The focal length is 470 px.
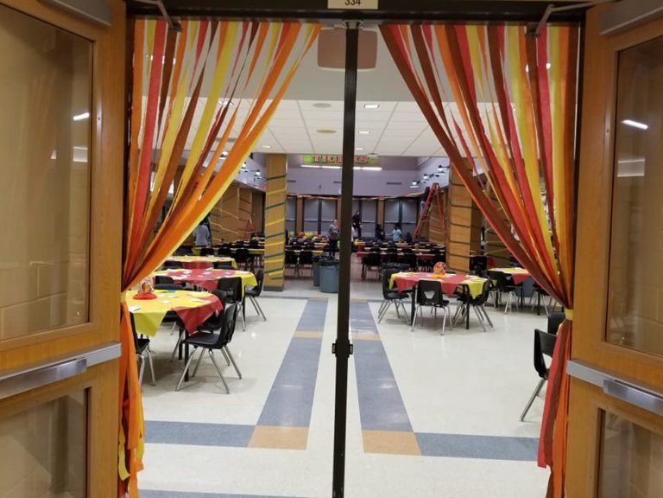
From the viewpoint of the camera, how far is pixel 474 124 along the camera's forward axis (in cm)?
254

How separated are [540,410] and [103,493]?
3.58 metres

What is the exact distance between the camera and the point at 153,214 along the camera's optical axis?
97.4 inches

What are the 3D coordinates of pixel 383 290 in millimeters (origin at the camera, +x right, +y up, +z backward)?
(885, -695, -8008)

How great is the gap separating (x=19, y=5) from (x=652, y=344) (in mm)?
3071

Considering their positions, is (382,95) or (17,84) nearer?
(17,84)

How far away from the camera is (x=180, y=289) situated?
6.32 metres

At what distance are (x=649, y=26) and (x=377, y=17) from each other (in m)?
1.17

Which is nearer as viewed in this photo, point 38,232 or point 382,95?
point 38,232

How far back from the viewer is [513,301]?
10461 mm

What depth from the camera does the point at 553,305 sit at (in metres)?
9.67

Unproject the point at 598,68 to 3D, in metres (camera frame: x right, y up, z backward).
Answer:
(1.23, 0.83, -2.18)

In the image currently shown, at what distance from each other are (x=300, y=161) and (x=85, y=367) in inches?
849

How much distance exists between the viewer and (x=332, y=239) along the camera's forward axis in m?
15.6

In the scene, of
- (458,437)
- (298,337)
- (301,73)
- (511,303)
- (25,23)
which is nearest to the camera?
(25,23)

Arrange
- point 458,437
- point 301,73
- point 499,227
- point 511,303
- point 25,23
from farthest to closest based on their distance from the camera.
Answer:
point 511,303 → point 301,73 → point 458,437 → point 499,227 → point 25,23

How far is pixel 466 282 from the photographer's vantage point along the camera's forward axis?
23.9ft

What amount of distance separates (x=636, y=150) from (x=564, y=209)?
1.34 feet

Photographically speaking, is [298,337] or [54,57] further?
[298,337]

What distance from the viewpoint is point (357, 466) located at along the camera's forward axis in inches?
124

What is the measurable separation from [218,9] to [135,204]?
1056mm

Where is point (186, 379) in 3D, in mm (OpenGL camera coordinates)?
(-1491, -1331, -4844)

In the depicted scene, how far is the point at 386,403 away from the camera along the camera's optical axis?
14.1 ft
